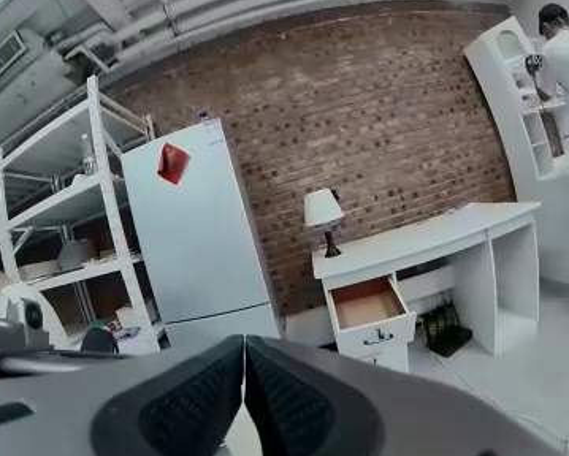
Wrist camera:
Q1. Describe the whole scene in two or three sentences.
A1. A room with a brick wall holds white furniture, including a shelving unit, a tall fridge and a desk with a lamp on it. Pipes run along the ceiling, and a person in a dark cap stands by a white shelf at the far right. The tips of a dark gripper show at the bottom of the view.

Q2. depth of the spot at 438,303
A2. 1.61 m

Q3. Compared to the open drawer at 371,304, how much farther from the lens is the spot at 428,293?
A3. 0.34 m

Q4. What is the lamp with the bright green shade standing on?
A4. The shade is white; it's on a white desk.

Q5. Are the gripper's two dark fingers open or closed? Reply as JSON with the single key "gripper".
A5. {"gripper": "closed"}

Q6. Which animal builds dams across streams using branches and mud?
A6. The beaver builds dams from branches and mud.

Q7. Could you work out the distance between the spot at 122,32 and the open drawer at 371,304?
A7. 2.26 m

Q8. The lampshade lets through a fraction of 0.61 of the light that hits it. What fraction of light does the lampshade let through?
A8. 0.61

